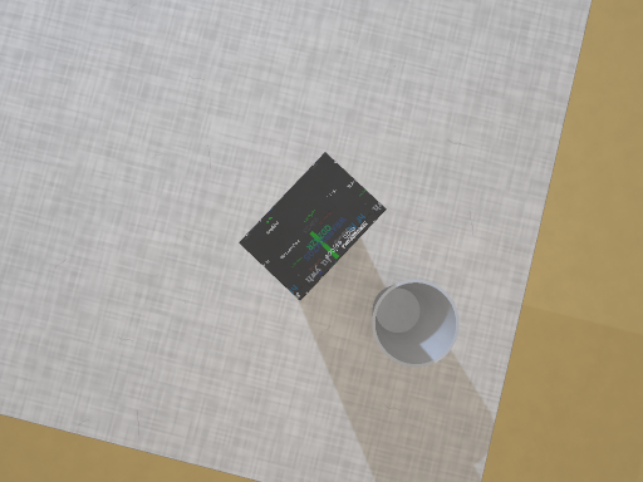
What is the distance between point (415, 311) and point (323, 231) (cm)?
23.6

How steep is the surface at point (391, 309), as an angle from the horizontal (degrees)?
0

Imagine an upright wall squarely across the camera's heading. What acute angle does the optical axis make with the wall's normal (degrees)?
88

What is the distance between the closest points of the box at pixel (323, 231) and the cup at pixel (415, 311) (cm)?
5.7

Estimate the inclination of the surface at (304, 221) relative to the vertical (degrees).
90

